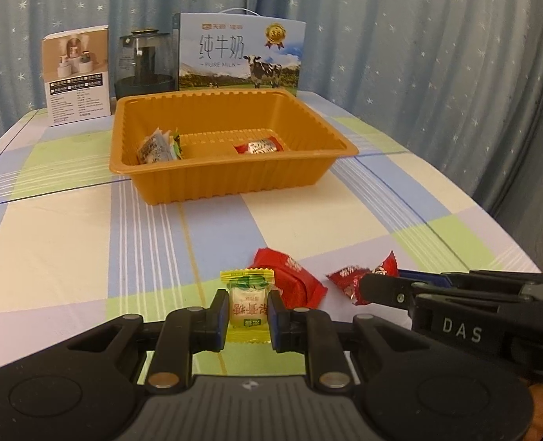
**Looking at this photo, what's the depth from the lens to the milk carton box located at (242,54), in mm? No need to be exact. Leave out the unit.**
541

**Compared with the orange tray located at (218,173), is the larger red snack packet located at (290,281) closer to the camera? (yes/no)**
Yes.

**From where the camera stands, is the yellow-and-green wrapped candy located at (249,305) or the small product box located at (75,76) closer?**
yellow-and-green wrapped candy

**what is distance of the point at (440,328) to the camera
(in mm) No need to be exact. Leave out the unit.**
107

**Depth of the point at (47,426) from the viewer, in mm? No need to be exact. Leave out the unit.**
33

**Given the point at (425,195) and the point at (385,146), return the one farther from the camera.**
point at (385,146)

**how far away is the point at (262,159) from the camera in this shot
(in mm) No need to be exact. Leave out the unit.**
286

